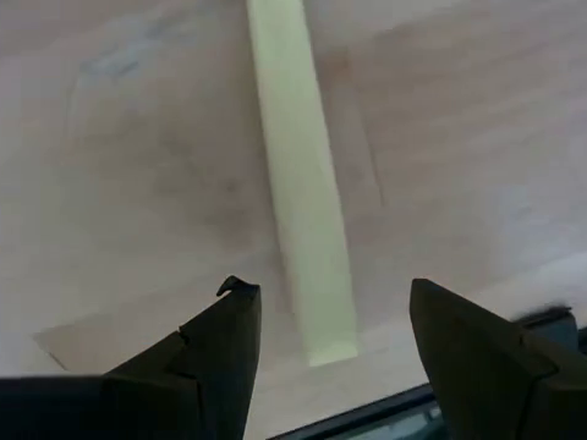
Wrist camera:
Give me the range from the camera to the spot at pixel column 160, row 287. 12.2 cm
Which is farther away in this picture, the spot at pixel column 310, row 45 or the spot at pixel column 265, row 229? the spot at pixel column 265, row 229
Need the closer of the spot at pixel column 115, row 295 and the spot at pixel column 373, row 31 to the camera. the spot at pixel column 373, row 31
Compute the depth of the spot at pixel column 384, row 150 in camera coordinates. 10.9 cm
